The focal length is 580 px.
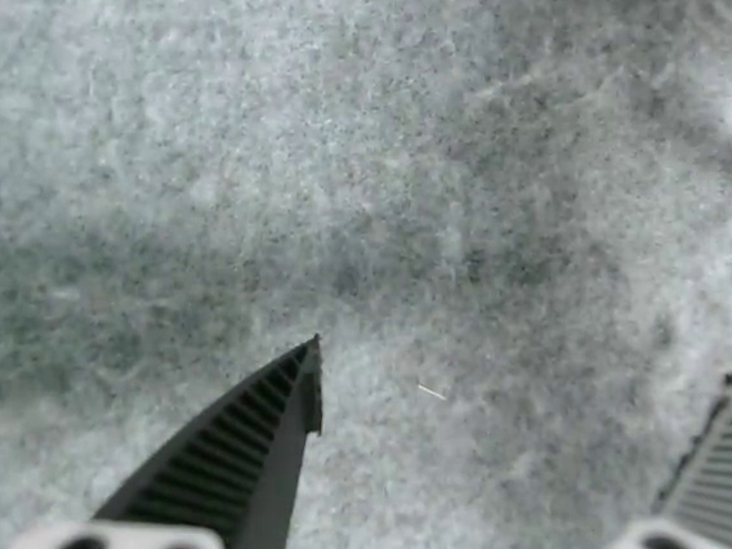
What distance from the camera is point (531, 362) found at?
16.3 cm

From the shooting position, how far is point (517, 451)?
0.160 metres

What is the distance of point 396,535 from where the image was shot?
0.151 metres

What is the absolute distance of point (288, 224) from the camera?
6.03 inches

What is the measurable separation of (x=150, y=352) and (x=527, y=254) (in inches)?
4.13

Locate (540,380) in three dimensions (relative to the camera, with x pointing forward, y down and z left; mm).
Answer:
(163, 30, -49)

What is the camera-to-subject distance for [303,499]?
14.8 cm

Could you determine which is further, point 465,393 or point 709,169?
point 709,169

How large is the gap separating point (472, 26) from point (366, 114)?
43mm

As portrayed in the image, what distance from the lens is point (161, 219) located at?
0.147 meters

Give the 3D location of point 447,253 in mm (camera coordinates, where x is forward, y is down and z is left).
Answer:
(161, -6, -23)

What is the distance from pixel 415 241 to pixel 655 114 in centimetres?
8.8

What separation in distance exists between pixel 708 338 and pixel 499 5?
0.383 ft

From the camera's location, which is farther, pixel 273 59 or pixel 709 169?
pixel 709 169

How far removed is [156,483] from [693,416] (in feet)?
0.504

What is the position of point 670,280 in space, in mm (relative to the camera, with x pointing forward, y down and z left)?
(176, 2, -91)

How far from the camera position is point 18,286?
0.138 meters

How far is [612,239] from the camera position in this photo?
0.173 metres

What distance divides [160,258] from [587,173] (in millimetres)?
123

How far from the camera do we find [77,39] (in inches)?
5.77
